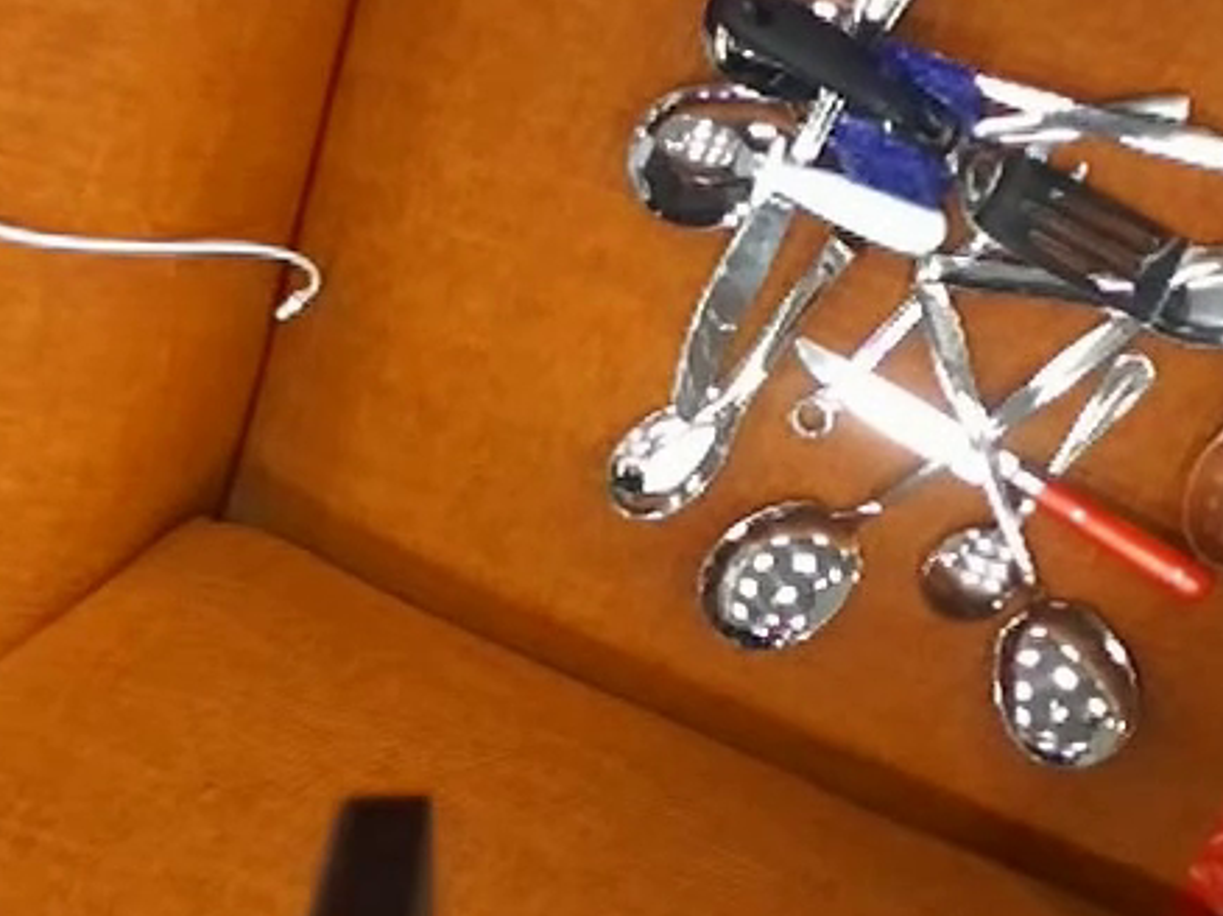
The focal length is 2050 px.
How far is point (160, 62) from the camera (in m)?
0.85
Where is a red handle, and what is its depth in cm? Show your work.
Position in the image: (1101, 523)
Edges: (1011, 461), (1207, 590)
Size in pixels = √((1207 − 1011)² + (590 − 461)²) = 235 px
Physical size ≈ 10.5 cm
Distance from the camera = focal length × physical size / size in pixels = 2050 × 10.5 / 235 = 91.6 cm
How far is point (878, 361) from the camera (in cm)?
93.1
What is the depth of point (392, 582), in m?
1.03
